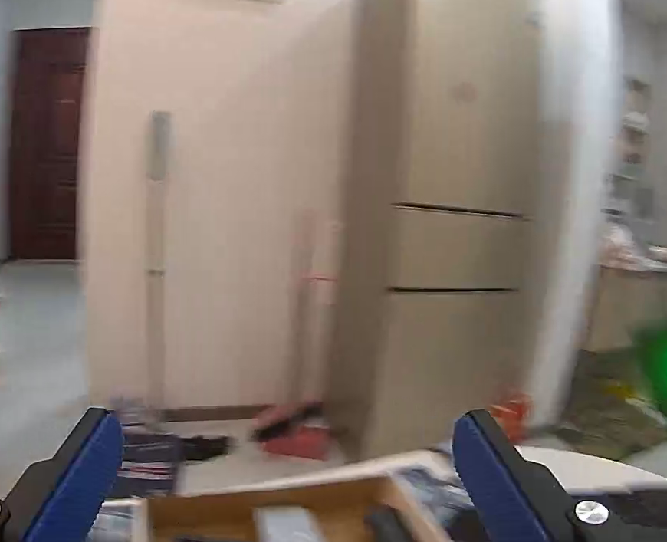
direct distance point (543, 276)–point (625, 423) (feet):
3.7
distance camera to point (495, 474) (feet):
0.3
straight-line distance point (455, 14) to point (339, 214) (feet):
2.8
